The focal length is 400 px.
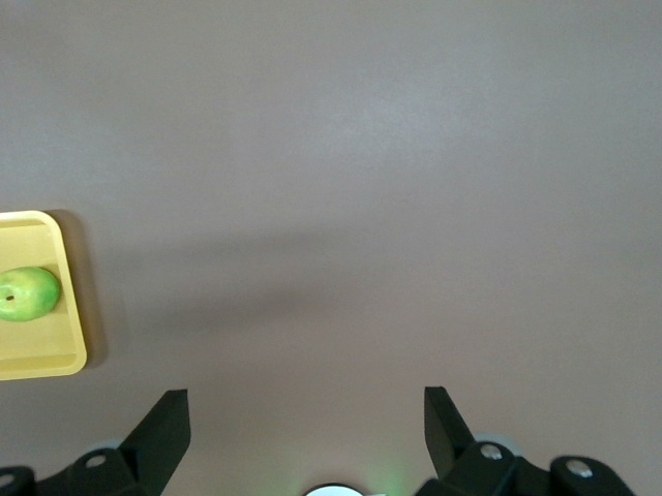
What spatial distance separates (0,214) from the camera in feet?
1.90

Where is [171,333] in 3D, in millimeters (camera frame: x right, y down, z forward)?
(-265, 137, 651)

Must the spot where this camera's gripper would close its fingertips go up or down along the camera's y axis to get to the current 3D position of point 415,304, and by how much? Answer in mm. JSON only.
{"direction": "down", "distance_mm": 28}

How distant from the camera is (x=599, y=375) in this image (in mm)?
665

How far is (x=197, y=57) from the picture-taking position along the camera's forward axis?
0.57 metres

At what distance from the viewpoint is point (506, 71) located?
573 mm

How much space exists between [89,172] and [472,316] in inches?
25.09

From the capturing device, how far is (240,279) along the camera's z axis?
2.079ft

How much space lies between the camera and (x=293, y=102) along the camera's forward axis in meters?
0.58

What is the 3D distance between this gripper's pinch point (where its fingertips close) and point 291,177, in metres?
0.47

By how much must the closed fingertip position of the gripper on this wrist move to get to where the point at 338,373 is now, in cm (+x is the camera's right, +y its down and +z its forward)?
(2.0, 14.7, 50.1)

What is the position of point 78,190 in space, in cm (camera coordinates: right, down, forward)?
(-39.1, -9.0, 60.7)

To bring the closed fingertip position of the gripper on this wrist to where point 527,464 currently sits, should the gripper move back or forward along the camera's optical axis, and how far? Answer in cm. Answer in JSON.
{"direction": "back", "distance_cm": 5.9}

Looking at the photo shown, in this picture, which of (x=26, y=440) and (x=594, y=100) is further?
(x=26, y=440)

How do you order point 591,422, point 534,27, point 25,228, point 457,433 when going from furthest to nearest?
point 591,422 > point 25,228 > point 534,27 > point 457,433

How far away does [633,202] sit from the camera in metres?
0.61

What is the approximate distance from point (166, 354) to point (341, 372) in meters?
0.29

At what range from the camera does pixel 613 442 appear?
27.13 inches

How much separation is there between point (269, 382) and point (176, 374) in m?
0.16

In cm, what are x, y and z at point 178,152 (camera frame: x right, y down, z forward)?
(-23.2, -14.6, 59.7)

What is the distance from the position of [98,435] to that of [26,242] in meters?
0.35

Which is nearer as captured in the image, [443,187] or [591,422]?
[443,187]

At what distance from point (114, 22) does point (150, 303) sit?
417 mm

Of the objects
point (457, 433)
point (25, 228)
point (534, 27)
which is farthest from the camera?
point (25, 228)

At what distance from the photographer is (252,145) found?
594mm

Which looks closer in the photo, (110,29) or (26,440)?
(110,29)

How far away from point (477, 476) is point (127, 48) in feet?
2.20
